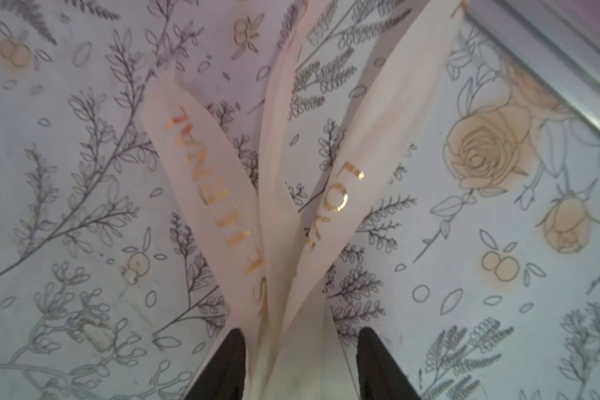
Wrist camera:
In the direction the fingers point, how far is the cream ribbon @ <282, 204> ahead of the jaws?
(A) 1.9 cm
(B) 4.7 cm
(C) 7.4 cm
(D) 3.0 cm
(D)
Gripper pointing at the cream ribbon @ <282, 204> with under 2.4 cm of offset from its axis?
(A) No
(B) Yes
(A)
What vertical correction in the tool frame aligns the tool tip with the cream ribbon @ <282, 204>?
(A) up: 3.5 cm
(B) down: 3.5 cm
(A)
